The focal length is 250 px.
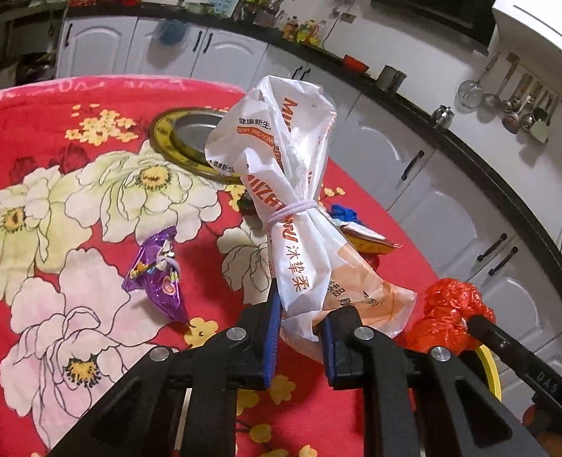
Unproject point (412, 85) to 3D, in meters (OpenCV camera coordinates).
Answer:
(0.764, -0.849, 1.153)

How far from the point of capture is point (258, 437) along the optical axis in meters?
0.123

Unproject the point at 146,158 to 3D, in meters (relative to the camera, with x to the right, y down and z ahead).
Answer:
(-0.154, -0.078, 0.248)

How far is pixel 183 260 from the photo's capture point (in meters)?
0.198

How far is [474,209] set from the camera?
2.009 ft

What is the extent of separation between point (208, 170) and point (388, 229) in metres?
0.292

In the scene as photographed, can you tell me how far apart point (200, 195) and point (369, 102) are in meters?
0.879

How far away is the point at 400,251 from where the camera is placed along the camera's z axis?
35.7 cm

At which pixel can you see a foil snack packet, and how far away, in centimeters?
(158, 277), 15.0 centimeters

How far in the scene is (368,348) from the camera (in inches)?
2.71

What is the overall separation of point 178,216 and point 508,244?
843 millimetres

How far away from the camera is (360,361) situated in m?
0.067

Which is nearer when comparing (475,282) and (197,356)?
(197,356)

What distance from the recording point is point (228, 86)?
1.976ft

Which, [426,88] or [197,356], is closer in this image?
[197,356]

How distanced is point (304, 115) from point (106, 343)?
197mm

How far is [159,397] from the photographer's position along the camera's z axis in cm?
5.1

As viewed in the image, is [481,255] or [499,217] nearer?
[499,217]
